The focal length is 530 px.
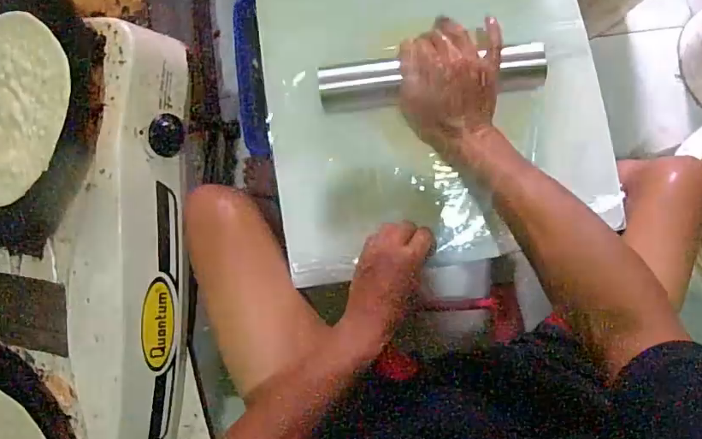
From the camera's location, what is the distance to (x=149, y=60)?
55.7 centimetres

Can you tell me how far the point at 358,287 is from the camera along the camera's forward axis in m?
0.519

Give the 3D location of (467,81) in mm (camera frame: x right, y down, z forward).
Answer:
(117, -136, 505)

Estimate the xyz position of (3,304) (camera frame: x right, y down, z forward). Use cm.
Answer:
(-44.0, 12.6, 56.1)

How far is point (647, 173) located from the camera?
0.561 m

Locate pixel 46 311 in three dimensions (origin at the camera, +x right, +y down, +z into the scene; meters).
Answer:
(-0.364, 0.124, 0.554)

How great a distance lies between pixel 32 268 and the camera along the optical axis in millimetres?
557

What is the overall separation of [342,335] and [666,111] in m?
0.946

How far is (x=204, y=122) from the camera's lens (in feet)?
3.261

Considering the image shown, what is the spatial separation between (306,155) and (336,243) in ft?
0.349

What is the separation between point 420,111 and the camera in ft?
1.726

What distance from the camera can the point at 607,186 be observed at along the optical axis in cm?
55.3

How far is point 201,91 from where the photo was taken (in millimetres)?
1001

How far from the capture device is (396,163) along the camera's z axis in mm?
596
